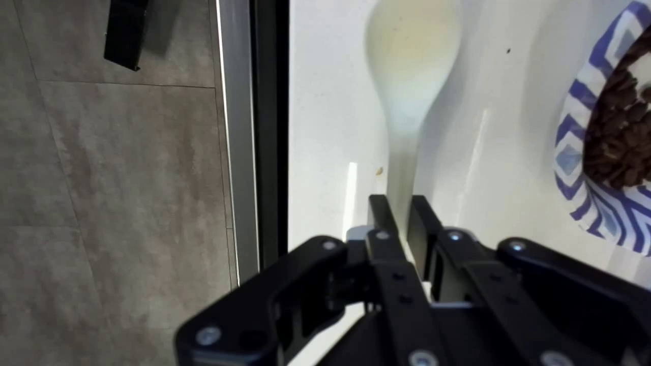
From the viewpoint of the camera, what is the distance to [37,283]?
4.307ft

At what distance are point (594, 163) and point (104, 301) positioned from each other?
1565 mm

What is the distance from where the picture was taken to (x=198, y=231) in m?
1.227

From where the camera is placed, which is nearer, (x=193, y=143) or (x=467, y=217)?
(x=467, y=217)

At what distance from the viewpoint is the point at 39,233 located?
1.206 meters

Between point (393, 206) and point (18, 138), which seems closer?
point (393, 206)

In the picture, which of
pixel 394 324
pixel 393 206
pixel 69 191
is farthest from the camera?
pixel 69 191

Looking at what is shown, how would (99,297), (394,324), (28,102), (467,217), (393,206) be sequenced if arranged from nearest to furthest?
1. (394,324)
2. (393,206)
3. (467,217)
4. (28,102)
5. (99,297)

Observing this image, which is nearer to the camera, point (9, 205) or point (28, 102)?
point (28, 102)

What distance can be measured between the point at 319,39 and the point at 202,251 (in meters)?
1.209

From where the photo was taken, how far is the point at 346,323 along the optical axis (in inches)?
10.14

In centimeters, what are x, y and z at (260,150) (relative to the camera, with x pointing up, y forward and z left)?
(2.3, 25.2, 4.6)

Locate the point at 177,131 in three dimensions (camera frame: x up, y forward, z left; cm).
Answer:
(15.2, 106.5, 43.0)

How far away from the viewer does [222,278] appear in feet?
4.350

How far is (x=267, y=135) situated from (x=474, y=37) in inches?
5.34

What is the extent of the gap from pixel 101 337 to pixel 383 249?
5.591ft

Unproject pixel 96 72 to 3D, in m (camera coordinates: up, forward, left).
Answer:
(0.293, 0.976, 0.605)

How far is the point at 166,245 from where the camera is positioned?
4.091ft

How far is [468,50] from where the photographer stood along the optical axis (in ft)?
0.587

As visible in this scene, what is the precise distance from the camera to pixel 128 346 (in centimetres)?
147.4

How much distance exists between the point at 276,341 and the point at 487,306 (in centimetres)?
5.0

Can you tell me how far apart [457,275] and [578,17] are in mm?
149

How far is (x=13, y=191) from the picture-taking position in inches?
44.51
